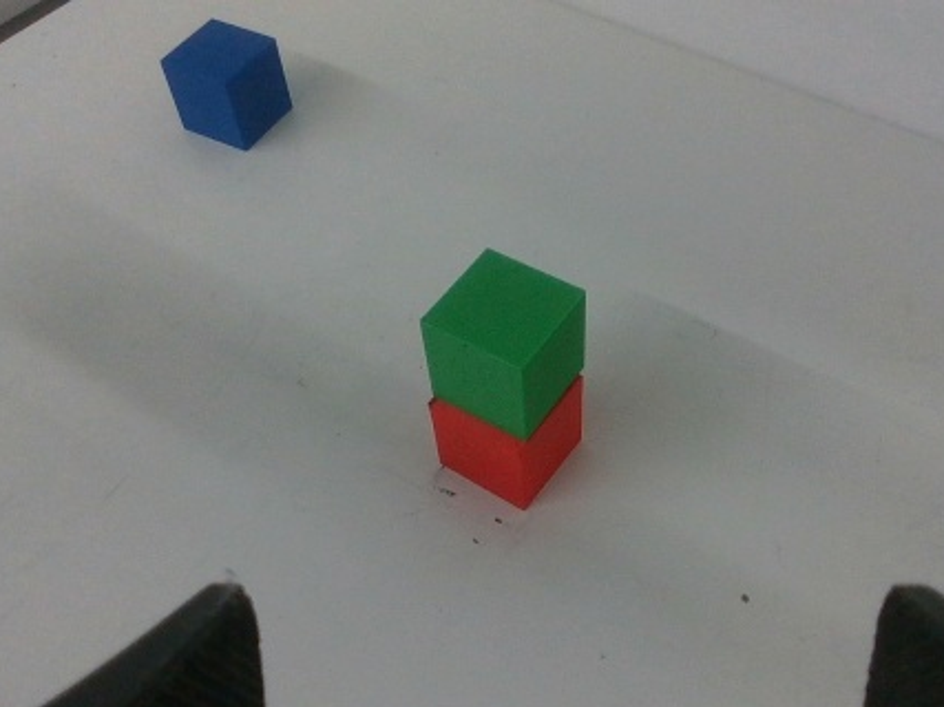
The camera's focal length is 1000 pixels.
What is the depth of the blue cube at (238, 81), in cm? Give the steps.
Physical size ≈ 7.1 cm
Opposite edges: (175, 104), (281, 66)
Apparent size = √((281 − 175)² + (104 − 66)²) = 113 px
Depth = focal length × physical size / apparent size = 1000 × 7.1 / 113 = 62.8 cm
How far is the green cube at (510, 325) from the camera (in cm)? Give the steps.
Physical size ≈ 6.6 cm
Opposite edges: (469, 411), (537, 272)
Apparent size = √((537 − 469)² + (411 − 272)²) = 155 px
Depth = focal length × physical size / apparent size = 1000 × 6.6 / 155 = 42.6 cm
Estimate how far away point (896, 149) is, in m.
0.615
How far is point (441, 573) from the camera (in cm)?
45.6
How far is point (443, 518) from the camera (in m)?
0.473
